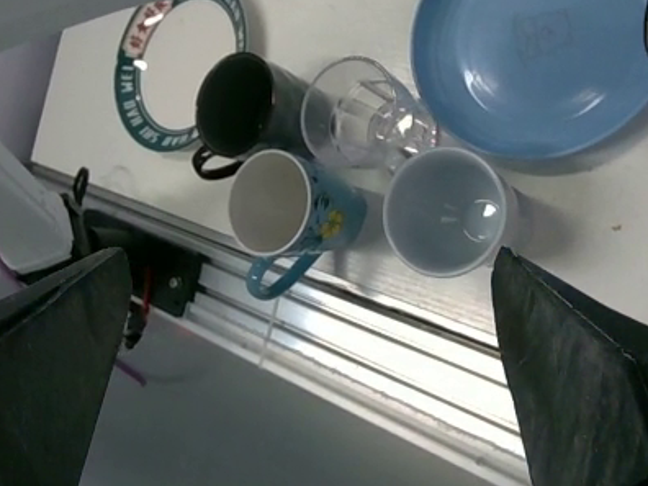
How far do the fingertips need to slide left or right to match up with the large light-blue plate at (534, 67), in mm? Reply in plain English. Answer: That's 158 millimetres to the right.
Should the end effector go left or right so it's aligned with the dark mug? Reply in plain English. Answer: Easy: left.
From the tips of the fingers, how far forward along the approach axis is the dark mug, in mm? Reply in plain English. Answer: Roughly 352 millimetres ahead of the tips.
Guess how far the large light-blue plate is from the lens. I need it in mm. Reply in plain English. Answer: Looks like 488 millimetres.
